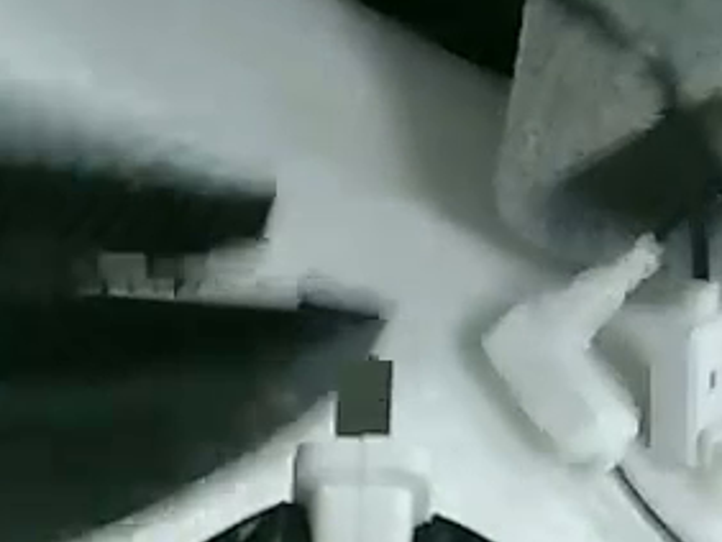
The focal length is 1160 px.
Depth of point (47, 249) minus depth of point (121, 481), in centimetres? Format: JSON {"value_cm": 3.2}
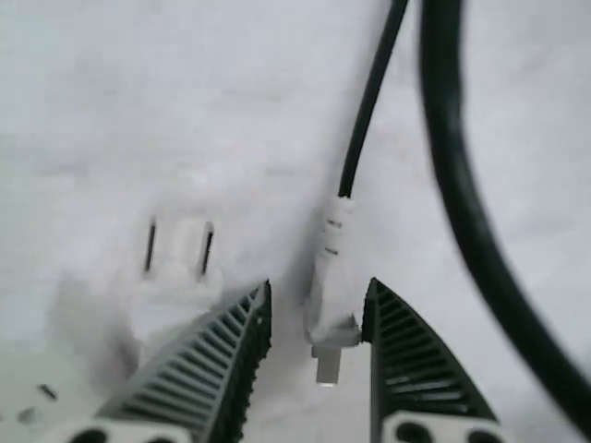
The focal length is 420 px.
Depth of the plug located at (329, 309) minus depth of point (310, 25), in centimetres? Format: JSON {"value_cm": 2.5}
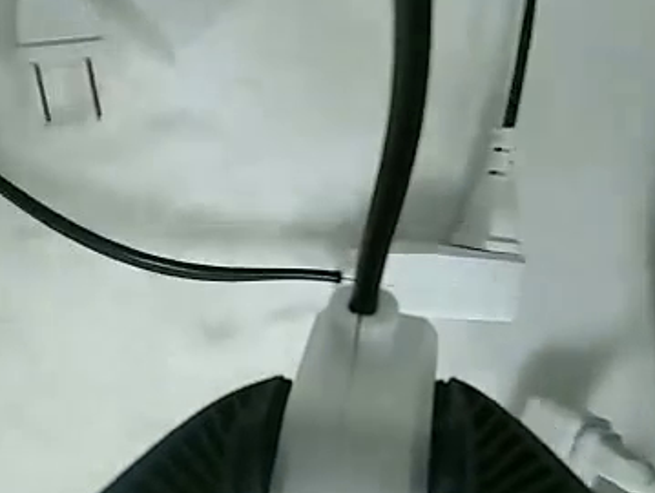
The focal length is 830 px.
Depth of point (201, 252) minus depth of point (499, 486), in centimetres? Format: JSON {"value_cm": 14.8}
